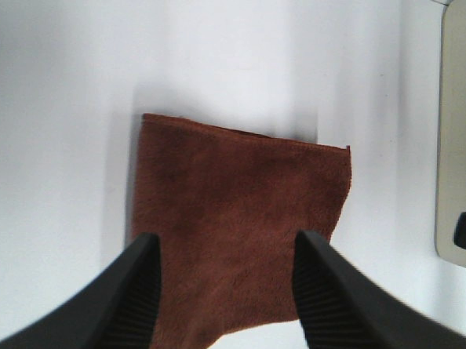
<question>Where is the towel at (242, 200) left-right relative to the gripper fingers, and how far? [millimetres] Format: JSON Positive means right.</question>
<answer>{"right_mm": 15}</answer>
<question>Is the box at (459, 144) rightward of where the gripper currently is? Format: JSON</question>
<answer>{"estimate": true}</answer>
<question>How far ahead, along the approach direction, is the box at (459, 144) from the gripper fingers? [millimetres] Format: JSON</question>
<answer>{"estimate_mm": 301}</answer>
